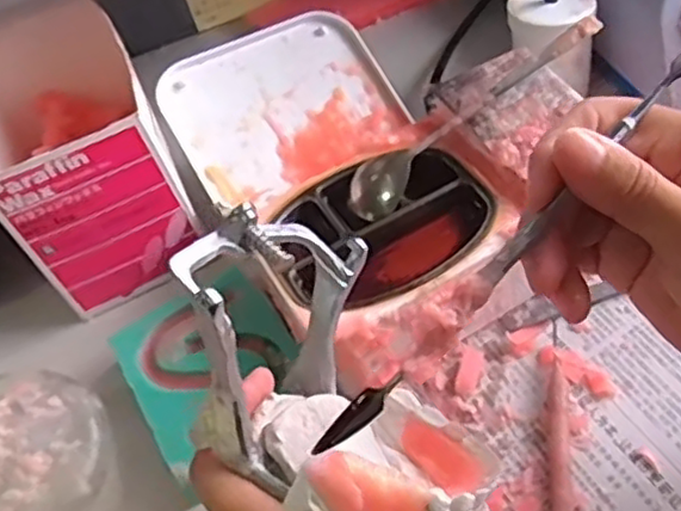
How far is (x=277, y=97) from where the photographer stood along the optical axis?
450mm

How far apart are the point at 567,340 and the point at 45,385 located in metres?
0.24

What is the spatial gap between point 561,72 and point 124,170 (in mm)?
263

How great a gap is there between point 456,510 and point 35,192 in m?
0.26

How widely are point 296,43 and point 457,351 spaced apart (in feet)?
0.73

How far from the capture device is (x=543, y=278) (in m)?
0.22

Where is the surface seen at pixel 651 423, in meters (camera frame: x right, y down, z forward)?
(0.145, 0.078, 0.317)

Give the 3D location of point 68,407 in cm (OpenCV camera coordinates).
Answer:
(-10.7, 6.2, 33.0)

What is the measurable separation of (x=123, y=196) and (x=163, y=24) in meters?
0.27

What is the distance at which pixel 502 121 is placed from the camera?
376 millimetres

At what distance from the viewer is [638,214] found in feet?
0.68

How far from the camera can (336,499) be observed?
22.8 cm

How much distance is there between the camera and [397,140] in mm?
400

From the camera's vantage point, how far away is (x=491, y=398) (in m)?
0.35

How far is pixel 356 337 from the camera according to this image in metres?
0.33

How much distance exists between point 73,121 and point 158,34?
136mm

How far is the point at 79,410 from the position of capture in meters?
0.33

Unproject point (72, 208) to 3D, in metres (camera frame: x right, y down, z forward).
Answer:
(-0.128, -0.024, 0.395)
